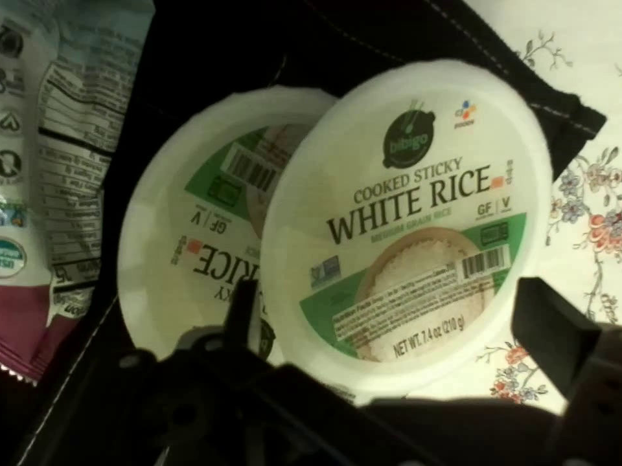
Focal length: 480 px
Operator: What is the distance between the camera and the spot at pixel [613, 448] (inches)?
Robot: 3 inches.
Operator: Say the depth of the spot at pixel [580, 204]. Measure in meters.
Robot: 0.27 meters.
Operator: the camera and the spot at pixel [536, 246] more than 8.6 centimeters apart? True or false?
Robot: True.
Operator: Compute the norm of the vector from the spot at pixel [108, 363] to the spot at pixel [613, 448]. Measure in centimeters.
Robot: 10 centimeters.
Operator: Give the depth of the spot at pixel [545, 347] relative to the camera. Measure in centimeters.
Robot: 14 centimeters.
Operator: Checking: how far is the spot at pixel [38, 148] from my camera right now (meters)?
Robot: 0.15 meters.
